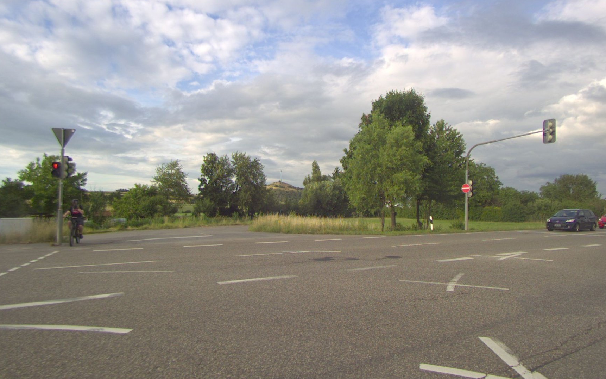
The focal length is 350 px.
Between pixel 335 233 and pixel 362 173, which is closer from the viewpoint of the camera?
pixel 335 233

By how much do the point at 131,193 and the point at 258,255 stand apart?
36.0 metres

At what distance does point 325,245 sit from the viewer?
12976 millimetres

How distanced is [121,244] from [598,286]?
45.3 ft

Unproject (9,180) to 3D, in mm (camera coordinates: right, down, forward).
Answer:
(-44704, -1257, 51612)

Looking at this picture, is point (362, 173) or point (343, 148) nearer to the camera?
point (362, 173)

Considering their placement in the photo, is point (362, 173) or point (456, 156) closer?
point (362, 173)

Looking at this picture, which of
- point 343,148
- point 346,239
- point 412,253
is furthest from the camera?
point 343,148

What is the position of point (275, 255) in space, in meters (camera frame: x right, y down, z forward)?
(-0.79, 1.84, 10.05)

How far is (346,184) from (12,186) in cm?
5310

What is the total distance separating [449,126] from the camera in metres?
30.8

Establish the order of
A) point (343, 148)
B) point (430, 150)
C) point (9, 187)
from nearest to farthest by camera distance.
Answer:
point (430, 150) < point (343, 148) < point (9, 187)

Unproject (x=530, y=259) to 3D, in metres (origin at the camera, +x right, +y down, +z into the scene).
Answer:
(6.27, 1.85, 9.72)

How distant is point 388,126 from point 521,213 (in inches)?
2451

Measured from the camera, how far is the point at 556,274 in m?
7.69

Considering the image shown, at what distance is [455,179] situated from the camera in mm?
27925

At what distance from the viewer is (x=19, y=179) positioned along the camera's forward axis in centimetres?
5285

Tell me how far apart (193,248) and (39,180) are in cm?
5822

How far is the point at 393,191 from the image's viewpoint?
2527 cm

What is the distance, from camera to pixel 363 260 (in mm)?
9121

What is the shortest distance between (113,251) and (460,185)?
22.3 m

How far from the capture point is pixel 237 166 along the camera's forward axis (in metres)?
73.8

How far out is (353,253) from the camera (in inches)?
419
